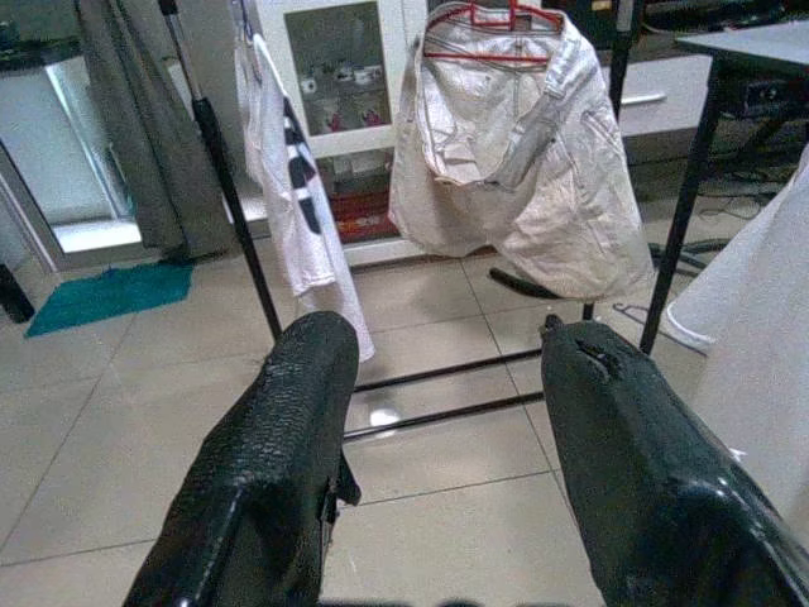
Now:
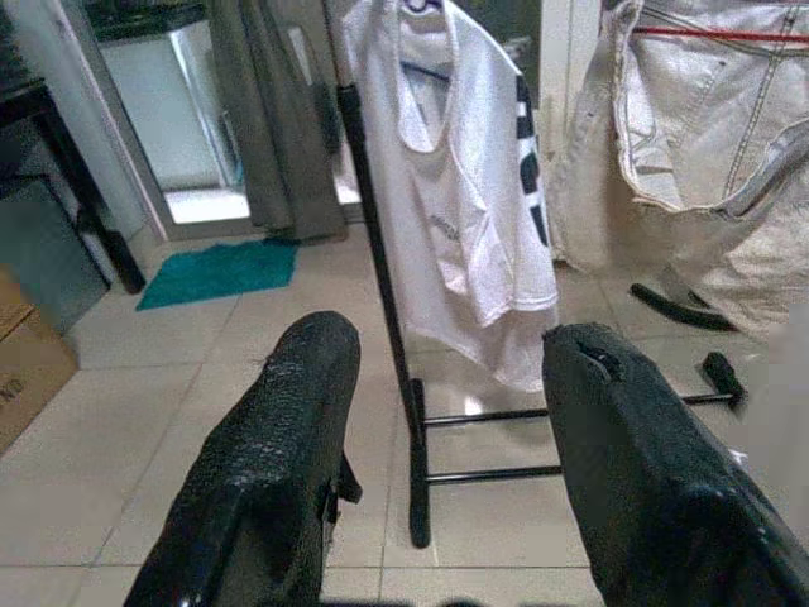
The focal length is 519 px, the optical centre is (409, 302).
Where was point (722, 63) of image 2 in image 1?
[487, 78]
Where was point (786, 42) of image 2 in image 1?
[521, 61]
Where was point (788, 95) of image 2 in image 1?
[530, 99]
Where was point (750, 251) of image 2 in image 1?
[528, 215]
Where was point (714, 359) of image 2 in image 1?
[552, 320]
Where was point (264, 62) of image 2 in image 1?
[143, 94]
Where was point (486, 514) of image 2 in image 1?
[364, 465]
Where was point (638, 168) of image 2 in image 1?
[447, 160]
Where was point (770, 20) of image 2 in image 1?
[508, 47]
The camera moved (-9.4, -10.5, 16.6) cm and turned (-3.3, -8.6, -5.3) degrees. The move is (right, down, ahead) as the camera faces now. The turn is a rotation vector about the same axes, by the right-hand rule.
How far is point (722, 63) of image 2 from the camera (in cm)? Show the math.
Same point in image 1: (487, 78)
Lens distortion: small
With the camera's turn undone = (487, 78) rotated by (3.3, 8.6, 5.3) degrees = (596, 45)
Disparity in x = 596 - 722 = -126 px
Pixels from centre = 596 - 409 = 187 px
Depth = (focal length · move right - pixels from centre · move ahead) / disparity = (519 · (-9.4) - 187 · 16.6) / (-126) = (-4878.6 - 3104.2) / (-126) = -7982.8 / (-126) = 63.4 cm
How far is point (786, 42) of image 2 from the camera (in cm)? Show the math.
Same point in image 1: (521, 61)
Lens distortion: small
With the camera's turn undone = (521, 61) rotated by (3.3, 8.6, 5.3) degrees = (636, 27)
Disparity in x = 636 - 786 = -150 px
Pixels from centre = 636 - 409 = 227 px
Depth = (focal length · move right - pixels from centre · move ahead) / disparity = (519 · (-9.4) - 227 · 16.6) / (-150) = (-4878.6 - 3768.2) / (-150) = -8646.8 / (-150) = 57.6 cm
